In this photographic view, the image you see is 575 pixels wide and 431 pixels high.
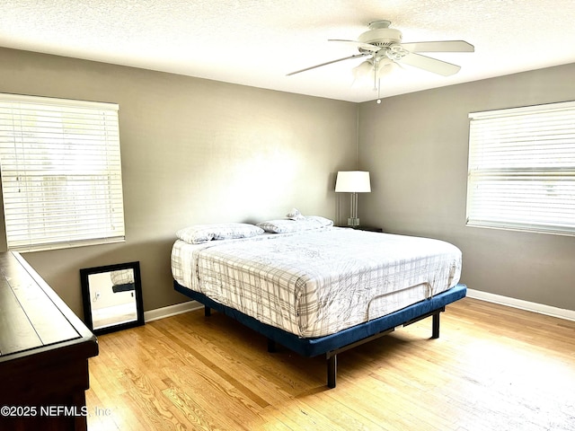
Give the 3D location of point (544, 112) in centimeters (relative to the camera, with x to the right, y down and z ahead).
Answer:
(247, -99, 362)

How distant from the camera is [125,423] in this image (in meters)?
2.07

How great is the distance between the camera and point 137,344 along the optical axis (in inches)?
122

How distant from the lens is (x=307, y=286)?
2197mm

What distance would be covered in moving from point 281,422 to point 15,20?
2.91m

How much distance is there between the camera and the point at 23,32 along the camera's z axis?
257 cm

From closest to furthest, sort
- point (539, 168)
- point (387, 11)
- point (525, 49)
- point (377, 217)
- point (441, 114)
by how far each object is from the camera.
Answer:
point (387, 11)
point (525, 49)
point (539, 168)
point (441, 114)
point (377, 217)

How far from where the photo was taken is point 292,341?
2307 mm

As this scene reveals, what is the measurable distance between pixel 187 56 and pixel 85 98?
950 mm

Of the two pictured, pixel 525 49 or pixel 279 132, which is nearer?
pixel 525 49

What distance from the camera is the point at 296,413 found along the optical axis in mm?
2150

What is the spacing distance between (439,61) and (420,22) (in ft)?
0.93

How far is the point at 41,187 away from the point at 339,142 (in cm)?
352

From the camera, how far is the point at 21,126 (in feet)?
9.72

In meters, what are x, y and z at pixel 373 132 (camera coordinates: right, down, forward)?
(1.18, -1.14, 5.15)

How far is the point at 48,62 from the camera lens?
304 cm

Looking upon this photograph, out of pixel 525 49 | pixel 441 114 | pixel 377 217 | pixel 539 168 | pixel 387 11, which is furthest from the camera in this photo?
pixel 377 217

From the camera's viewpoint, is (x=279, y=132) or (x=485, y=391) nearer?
(x=485, y=391)

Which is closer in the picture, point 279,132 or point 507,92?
point 507,92

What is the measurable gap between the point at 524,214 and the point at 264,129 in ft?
9.49

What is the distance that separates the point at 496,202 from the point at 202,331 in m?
3.27

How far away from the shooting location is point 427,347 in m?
2.99

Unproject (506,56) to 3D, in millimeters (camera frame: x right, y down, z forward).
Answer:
(1856, -1353, 3188)
